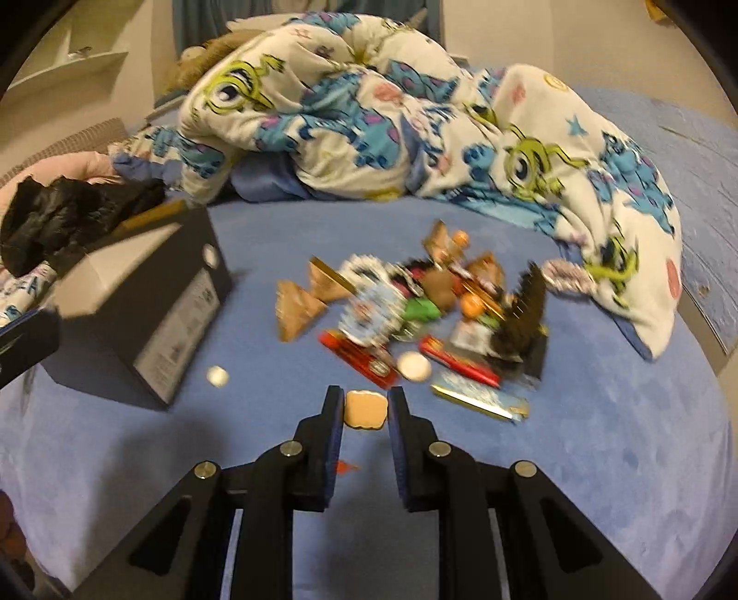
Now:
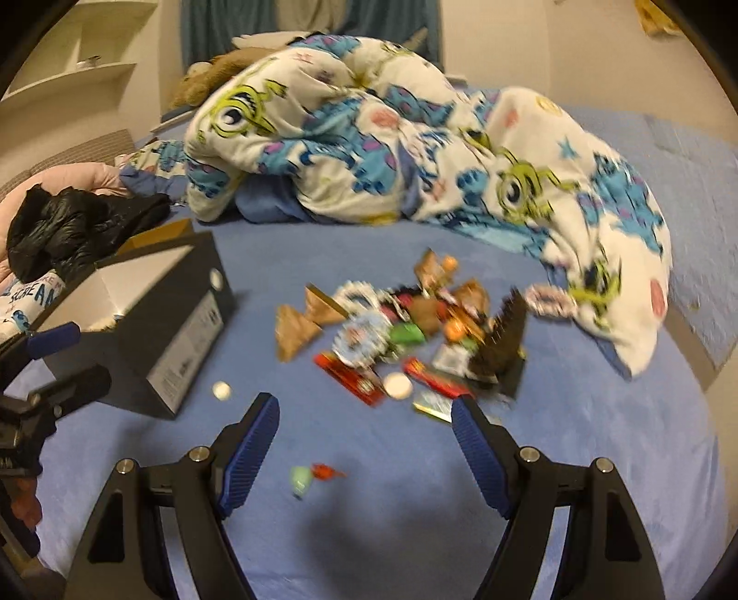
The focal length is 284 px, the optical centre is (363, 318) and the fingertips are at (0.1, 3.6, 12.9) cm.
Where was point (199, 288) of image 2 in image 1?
[191, 265]
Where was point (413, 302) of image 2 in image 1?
[426, 276]
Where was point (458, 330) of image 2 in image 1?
[475, 306]
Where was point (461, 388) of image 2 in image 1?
[484, 368]
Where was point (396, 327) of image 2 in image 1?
[410, 302]
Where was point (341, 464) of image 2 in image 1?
[353, 456]
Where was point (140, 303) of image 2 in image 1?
[126, 282]
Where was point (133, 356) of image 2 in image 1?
[118, 342]
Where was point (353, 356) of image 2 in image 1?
[363, 334]
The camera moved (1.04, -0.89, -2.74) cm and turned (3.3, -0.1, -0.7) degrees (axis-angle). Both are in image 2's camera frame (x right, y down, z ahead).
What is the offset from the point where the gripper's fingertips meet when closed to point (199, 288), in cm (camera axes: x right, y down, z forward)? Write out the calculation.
Same point in image 1: (191, 265)
Lens distortion: too large to triangulate
Depth ≈ 29.0 cm
Right of the camera ≈ -19.2 cm
Down from the camera ≈ -3.5 cm
Offset = (right, down, depth) − fingertips = (-19.2, -3.5, 29.0) − (0.1, 3.6, 12.9) = (-19.3, -7.1, 16.1) cm
Between the fingers? no
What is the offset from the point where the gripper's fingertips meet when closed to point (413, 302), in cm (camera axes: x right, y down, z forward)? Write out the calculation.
Same point in image 1: (426, 276)
Lens distortion: too large to triangulate
Depth ≈ 31.1 cm
Right of the camera = (x − centre x) × depth / focal length = (413 − 363) × 31.1 / 284 = 5.5 cm
Down from the camera = (y − centre y) × depth / focal length = (302 − 318) × 31.1 / 284 = -1.8 cm
Offset = (right, down, depth) − fingertips = (5.5, -1.8, 31.1) − (0.1, 3.6, 12.9) = (5.4, -5.4, 18.2) cm
Between the fingers? no
